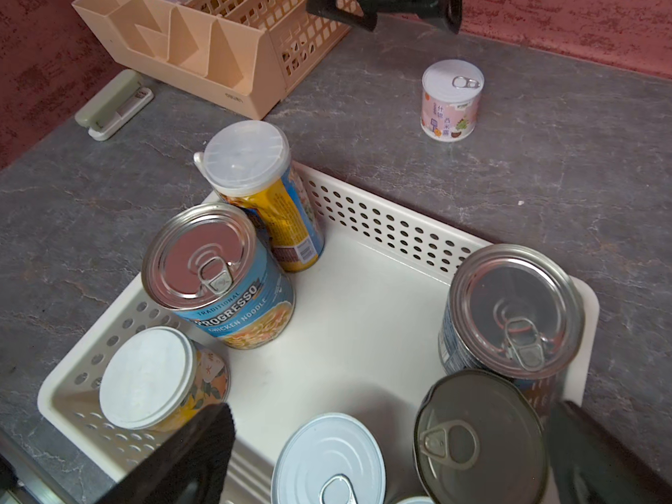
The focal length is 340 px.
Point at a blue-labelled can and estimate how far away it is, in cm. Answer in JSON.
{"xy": [213, 275], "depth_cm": 25.1}
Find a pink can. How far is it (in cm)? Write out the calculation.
Pixel: (451, 78)
Edges: (423, 99), (479, 101)
Span in pixels = sqrt((479 - 423)^2 + (101 - 99)^2) = 56 px
Actual span ≈ 6.8 cm
Depth = focal length * actual span / span in pixels = 340 * 6.8 / 56 = 41.3 cm
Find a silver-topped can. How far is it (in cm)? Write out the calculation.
Pixel: (512, 330)
Edges: (491, 370), (544, 255)
Span in pixels = sqrt((544 - 491)^2 + (370 - 255)^2) = 127 px
Actual span ≈ 8.4 cm
Depth = focal length * actual span / span in pixels = 340 * 8.4 / 127 = 22.5 cm
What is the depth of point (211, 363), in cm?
29.2
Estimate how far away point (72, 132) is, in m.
0.504
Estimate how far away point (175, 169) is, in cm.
45.5
